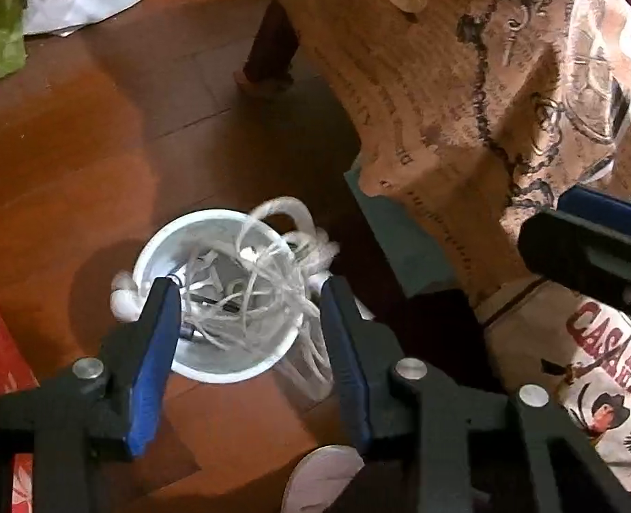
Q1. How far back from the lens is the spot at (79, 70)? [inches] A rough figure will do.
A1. Roughly 22 inches.

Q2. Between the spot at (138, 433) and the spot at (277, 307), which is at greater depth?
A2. The spot at (277, 307).

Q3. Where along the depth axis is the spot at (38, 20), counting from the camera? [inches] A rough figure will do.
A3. Roughly 19 inches.

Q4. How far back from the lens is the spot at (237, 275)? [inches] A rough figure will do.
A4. Roughly 23 inches.

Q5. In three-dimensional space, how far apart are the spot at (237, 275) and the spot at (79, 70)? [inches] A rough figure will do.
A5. Roughly 17 inches.

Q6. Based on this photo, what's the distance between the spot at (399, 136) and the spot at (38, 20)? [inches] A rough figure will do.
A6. Roughly 24 inches.

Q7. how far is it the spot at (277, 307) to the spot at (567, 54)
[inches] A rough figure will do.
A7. Roughly 16 inches.

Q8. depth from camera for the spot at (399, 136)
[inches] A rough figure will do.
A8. Roughly 13 inches.

